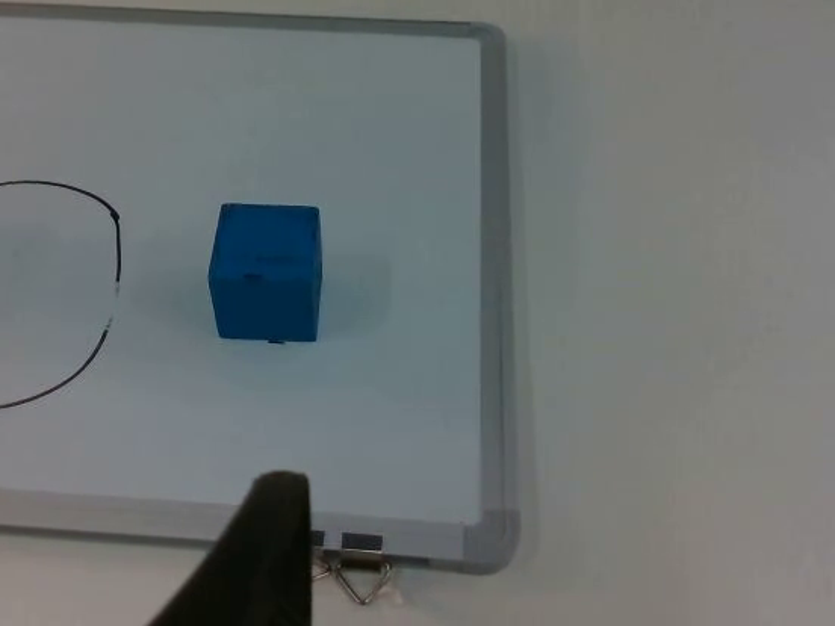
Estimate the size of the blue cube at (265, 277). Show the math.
True size ~ 6.7 cm
Edge pixels: (265, 204), (265, 339)
Apparent size = 339 - 204 = 135 px
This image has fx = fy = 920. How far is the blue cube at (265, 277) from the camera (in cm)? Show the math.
Depth = focal length * true size / apparent size = 920 * 6.7 / 135 = 45.7 cm
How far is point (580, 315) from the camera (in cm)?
48.2
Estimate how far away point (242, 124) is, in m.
0.576
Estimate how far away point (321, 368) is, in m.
0.455
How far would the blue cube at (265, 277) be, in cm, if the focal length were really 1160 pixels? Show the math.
Depth = focal length * true size / apparent size = 1160 * 6.7 / 135 = 57.6 cm
